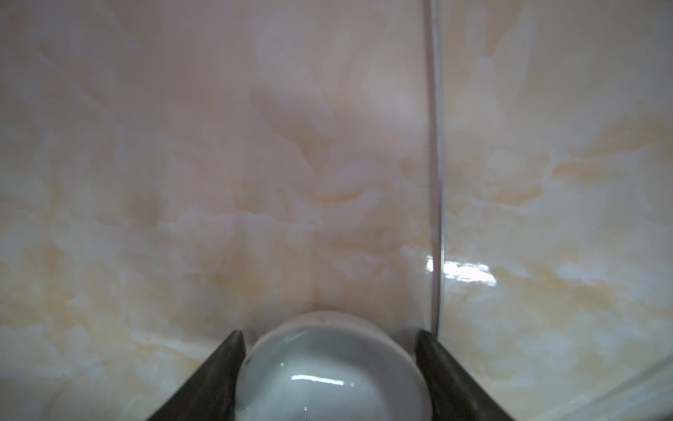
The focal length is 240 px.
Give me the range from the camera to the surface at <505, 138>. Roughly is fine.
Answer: The camera is 7 cm from the surface at <505, 138>.
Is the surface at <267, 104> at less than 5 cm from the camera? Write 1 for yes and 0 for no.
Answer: 0
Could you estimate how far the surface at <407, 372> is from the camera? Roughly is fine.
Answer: It's 8 cm away.
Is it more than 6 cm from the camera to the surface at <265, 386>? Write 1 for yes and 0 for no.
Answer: 1
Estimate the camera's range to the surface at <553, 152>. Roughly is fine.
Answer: Looks like 7 cm.
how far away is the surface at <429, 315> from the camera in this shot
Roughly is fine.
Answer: 9 cm from the camera.
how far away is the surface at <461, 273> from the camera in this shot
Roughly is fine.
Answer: Roughly 9 cm from the viewpoint.
